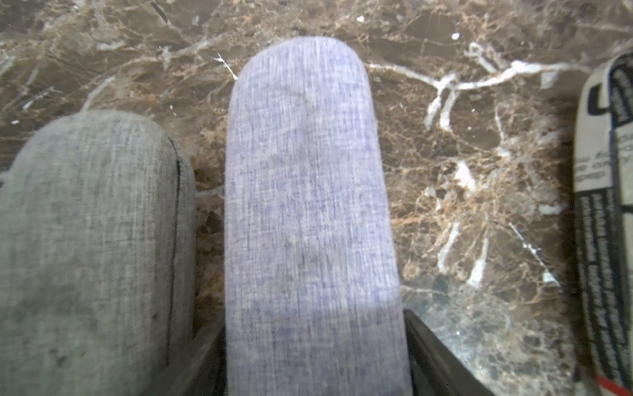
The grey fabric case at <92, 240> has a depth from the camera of 7.2 centimetres.
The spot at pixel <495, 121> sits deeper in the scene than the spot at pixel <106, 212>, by 4.5 centimetres.
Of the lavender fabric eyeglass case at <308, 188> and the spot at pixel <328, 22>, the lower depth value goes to the lavender fabric eyeglass case at <308, 188>.
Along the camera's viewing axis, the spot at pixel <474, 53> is 12.5 centimetres out.
